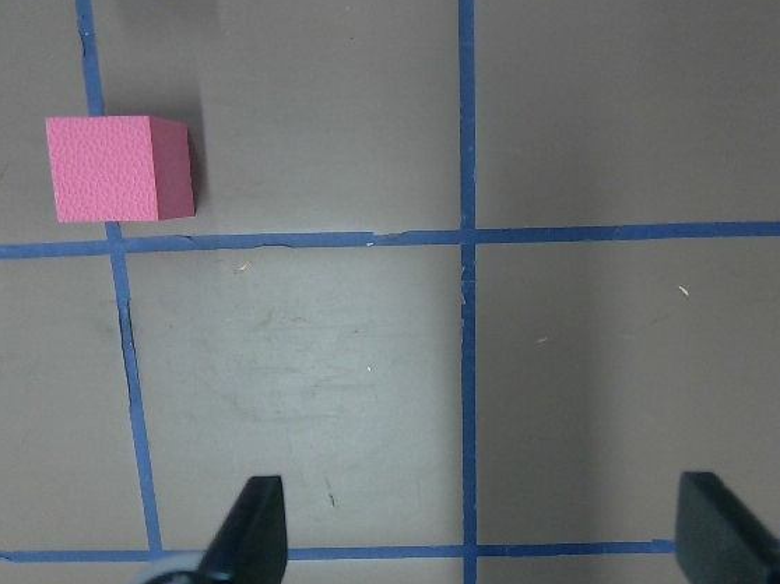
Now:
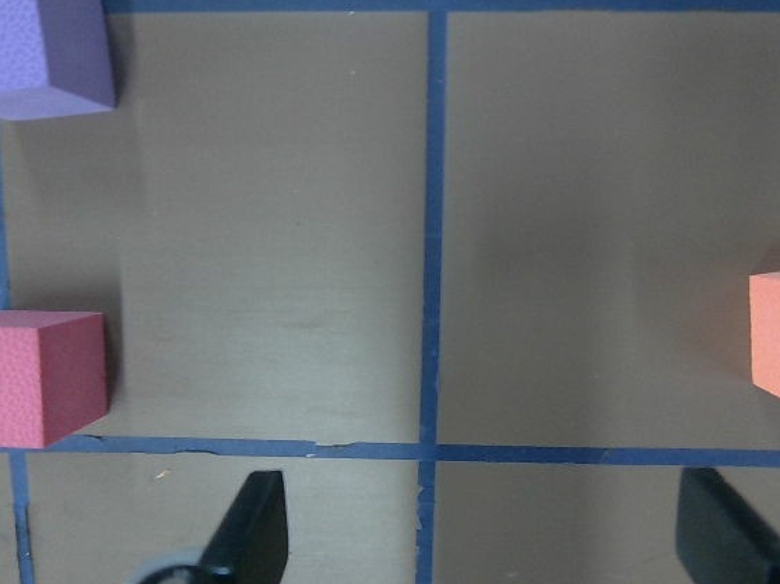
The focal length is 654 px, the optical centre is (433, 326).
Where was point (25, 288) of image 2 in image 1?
[118, 106]
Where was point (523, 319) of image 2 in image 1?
[546, 114]
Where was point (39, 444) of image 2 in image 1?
[155, 218]
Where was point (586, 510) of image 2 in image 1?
[601, 281]
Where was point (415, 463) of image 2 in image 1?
[458, 246]
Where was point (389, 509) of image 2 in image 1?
[436, 288]
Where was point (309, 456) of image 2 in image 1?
[369, 244]
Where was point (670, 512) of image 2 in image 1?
[670, 278]
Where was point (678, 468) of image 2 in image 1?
[677, 240]
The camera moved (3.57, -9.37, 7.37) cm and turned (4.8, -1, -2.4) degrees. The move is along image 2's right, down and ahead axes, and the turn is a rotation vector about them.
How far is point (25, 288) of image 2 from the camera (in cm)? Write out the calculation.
Match in image 1: (118, 106)
Lens distortion: small
With the camera's turn undone = (118, 106) rotated by (-4.8, 1, 2.4) degrees = (148, 155)
Shift in y = 155 - 288 = -133 px
Pixels from centre = 155 - 326 = -171 px
Depth = (focal length * move down - pixels from centre * move ahead) / shift = (654 * (-9.37) - (-171) * 7.37) / (-133) = (-6127.98 - (-1260.27)) / (-133) = -4867.71 / (-133) = 36.6 cm
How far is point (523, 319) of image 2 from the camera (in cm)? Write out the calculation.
Match in image 1: (546, 114)
Lens distortion: small
With the camera's turn undone = (546, 114) rotated by (-4.8, 1, 2.4) degrees = (563, 177)
Shift in y = 177 - 319 = -142 px
Pixels from centre = 177 - 326 = -149 px
Depth = (focal length * move down - pixels from centre * move ahead) / shift = (654 * (-9.37) - (-149) * 7.37) / (-142) = (-6127.98 - (-1098.13)) / (-142) = -5029.85 / (-142) = 35.4 cm
